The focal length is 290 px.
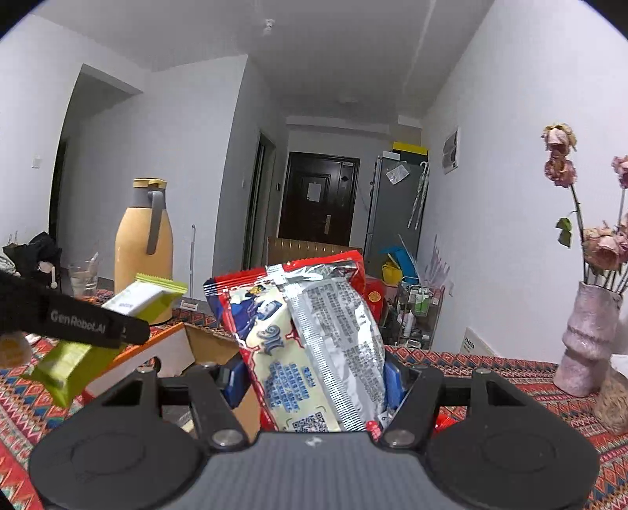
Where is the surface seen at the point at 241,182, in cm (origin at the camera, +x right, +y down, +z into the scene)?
(-82.0, -112.0, 303.8)

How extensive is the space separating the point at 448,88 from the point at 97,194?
13.142 feet

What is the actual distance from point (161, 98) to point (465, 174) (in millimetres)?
3132

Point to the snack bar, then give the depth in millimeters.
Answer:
[136, 297], 189 millimeters

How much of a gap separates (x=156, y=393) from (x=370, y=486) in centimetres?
6.5

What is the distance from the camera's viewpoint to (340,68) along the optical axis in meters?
2.47

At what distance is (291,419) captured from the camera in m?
0.11

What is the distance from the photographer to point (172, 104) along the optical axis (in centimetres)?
245.1

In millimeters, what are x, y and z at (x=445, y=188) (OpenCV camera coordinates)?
(1053, -766, 2119)

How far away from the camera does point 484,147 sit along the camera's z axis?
1337mm

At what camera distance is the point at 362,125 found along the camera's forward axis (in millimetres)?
4012

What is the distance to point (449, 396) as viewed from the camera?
0.08 metres

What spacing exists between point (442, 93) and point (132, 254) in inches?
115.40

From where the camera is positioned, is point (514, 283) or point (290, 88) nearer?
point (514, 283)

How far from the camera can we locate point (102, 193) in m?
2.73

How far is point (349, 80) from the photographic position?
269.9 centimetres

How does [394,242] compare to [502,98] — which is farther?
[394,242]

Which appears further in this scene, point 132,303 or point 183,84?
point 183,84
